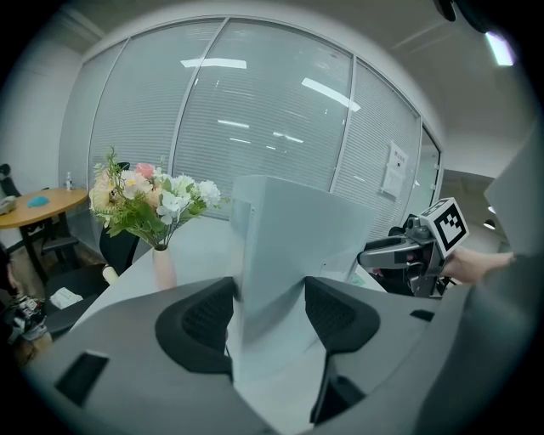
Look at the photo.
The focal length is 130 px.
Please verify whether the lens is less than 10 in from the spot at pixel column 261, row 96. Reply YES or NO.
NO
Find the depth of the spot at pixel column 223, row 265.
about 17.7 in
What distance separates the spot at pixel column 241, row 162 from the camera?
about 30.5 in
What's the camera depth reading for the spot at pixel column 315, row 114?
about 28.6 in
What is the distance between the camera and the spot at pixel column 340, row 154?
about 32.4 in
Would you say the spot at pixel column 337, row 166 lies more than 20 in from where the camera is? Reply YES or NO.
YES
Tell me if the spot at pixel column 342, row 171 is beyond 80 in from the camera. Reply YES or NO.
NO
